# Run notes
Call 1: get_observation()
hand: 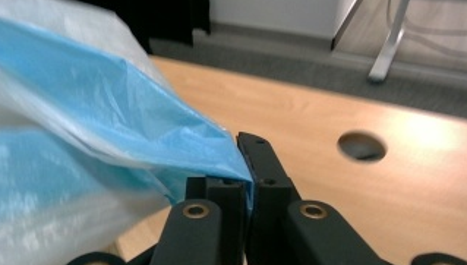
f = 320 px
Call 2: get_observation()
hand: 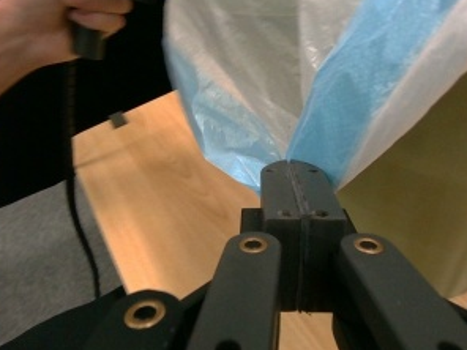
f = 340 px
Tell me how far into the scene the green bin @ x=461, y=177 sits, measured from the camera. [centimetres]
The distance from the camera to the green bin @ x=461, y=177 is 13.9 centimetres.
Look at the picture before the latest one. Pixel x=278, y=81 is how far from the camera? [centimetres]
Pixel x=278, y=81 lies at roughly 155.3 centimetres from the camera.
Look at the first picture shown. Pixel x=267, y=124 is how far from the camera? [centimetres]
Looking through the camera, pixel x=267, y=124 is about 39.5 centimetres away.
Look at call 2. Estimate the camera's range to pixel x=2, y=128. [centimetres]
The z-distance from the camera to pixel x=2, y=128 is 105.2 centimetres.
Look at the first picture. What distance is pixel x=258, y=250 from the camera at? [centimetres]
The distance between the lens and pixel x=258, y=250 is 7.9 centimetres.
